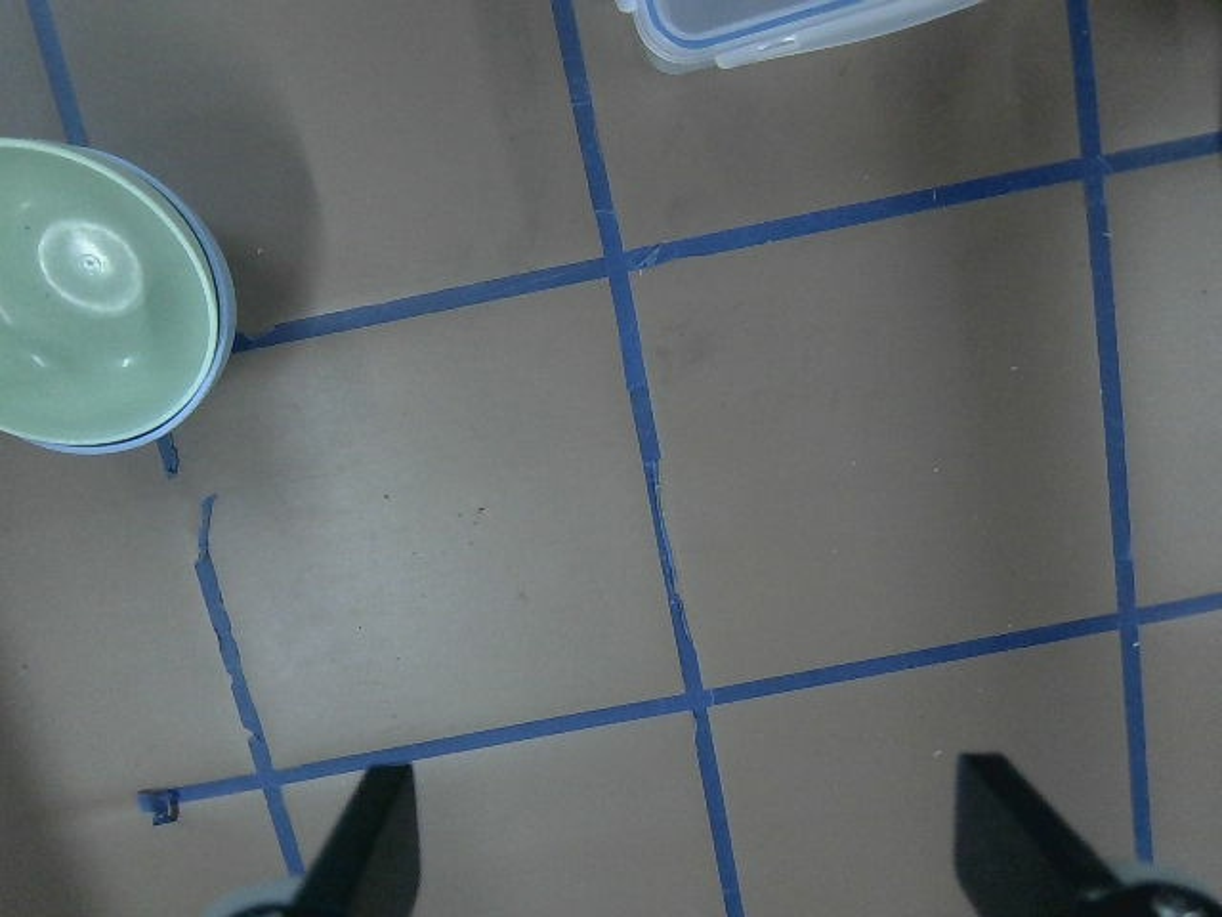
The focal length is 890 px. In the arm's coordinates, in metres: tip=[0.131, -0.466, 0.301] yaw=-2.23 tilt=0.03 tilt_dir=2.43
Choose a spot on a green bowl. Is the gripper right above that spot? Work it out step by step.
Green bowl: pixel (107, 295)
Going straight down, the gripper lands at: (640, 484)
Error right in the picture ~ -0.256 m
Error up in the picture ~ 0.102 m
Picture right, in the arm's axes = (cos(yaw), sin(yaw)) = (cos(-2.23), sin(-2.23)) = (-0.612, -0.790)
Picture up, in the arm's axes = (-sin(yaw), cos(yaw)) = (0.790, -0.612)
Move = error right * picture right + error up * picture up = -0.256 * (-0.612, -0.790) + 0.102 * (0.790, -0.612) = (0.237, 0.140) m
New position = tip + move = (0.131, -0.466) + (0.237, 0.140) = (0.368, -0.326) m
Distance to move = sqrt(0.237**2 + 0.140**2) = 0.275 m
Lined up (within 0.02 m)? 0.275 >= 0.02, so no
